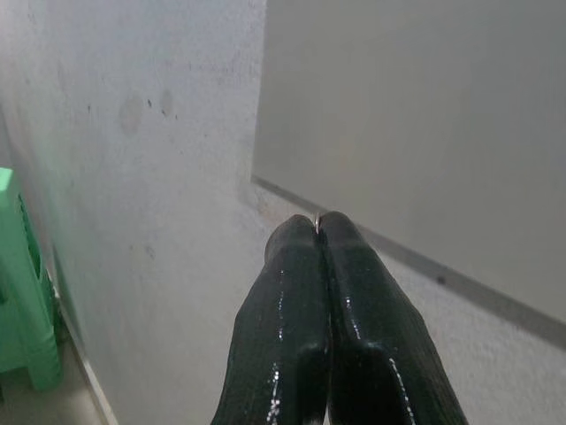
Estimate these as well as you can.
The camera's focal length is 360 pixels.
Input: I'm wondering how far point (x=290, y=275) is from point (x=542, y=231). Answer in cm.
Output: 10.5cm
Input: Determine whether point (x=112, y=273) or the green plastic stool at (x=18, y=292) is closer to the camera.
Output: point (x=112, y=273)
Input: Depth reading at point (x=290, y=275) (cm)?
Output: 6.7cm
Input: Estimate the distance between the camera and point (x=455, y=223). Answer in cm.
Output: 14.5cm
Input: What's the range from the camera to point (x=188, y=274) (cm)?
Output: 36.0cm
